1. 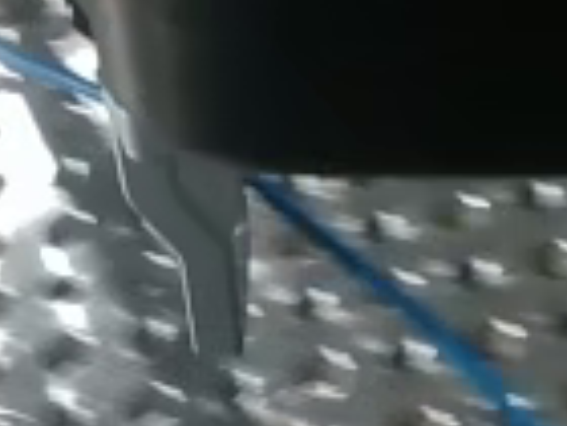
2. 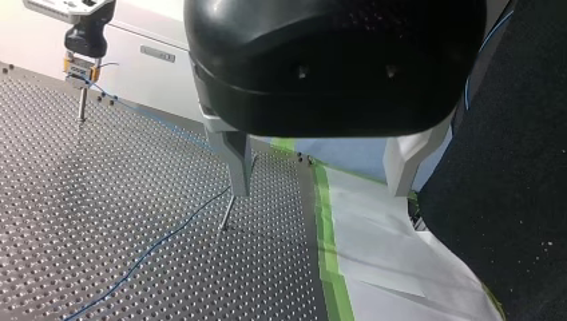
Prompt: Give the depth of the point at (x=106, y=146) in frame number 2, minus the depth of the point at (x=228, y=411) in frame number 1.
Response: 25.5 inches

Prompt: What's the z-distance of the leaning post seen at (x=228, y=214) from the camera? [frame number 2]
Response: Around 29.8 inches

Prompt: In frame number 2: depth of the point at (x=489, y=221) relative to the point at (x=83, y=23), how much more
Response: Around 9.1 inches

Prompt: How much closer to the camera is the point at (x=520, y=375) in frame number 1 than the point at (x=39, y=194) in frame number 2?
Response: 18.8 inches

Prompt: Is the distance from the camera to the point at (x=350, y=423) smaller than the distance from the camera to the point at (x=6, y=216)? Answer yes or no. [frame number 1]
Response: Yes

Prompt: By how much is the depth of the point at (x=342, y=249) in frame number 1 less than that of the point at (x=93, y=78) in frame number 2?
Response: 23.4 inches

